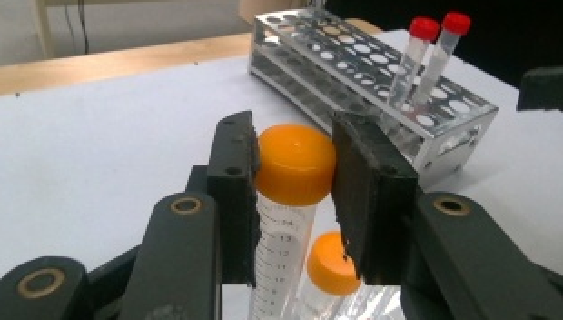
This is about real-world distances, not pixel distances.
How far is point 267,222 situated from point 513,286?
2.20 inches

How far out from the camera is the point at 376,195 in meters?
0.075

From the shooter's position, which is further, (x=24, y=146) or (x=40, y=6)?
(x=40, y=6)

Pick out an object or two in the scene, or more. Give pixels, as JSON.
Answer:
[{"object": "clear graduated tube", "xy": [295, 162]}]

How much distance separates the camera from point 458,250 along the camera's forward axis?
0.198ft

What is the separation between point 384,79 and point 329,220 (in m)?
0.142

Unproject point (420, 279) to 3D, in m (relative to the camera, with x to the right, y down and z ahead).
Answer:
(0.025, 0.022, 0.075)

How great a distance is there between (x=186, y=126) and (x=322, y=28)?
18.9 cm

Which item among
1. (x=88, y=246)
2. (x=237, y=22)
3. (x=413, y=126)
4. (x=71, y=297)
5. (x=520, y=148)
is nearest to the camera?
(x=71, y=297)

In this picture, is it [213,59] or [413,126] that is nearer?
[413,126]

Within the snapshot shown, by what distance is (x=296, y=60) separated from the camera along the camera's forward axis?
0.427 m

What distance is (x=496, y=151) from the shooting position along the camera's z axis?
441mm

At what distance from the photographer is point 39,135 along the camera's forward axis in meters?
0.335

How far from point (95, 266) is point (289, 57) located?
28.7 cm

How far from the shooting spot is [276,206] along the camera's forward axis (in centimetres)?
9.6

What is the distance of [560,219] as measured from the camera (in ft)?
1.220

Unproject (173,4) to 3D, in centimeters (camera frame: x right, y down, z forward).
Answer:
(-70.3, -101.1, 246.8)

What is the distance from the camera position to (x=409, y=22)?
1406 millimetres
